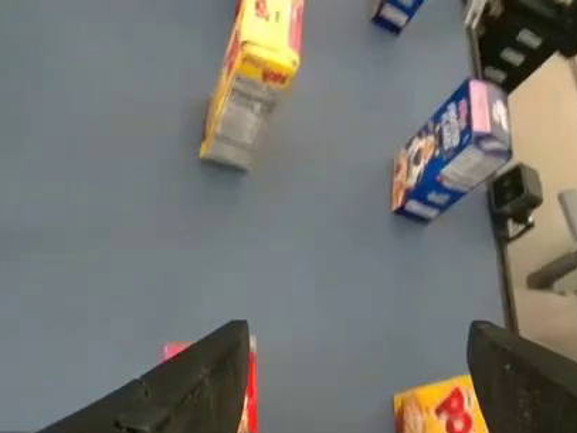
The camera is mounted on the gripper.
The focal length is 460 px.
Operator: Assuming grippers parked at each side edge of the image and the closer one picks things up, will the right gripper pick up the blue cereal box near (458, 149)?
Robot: yes
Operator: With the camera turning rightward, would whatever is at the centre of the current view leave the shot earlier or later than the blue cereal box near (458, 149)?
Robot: earlier
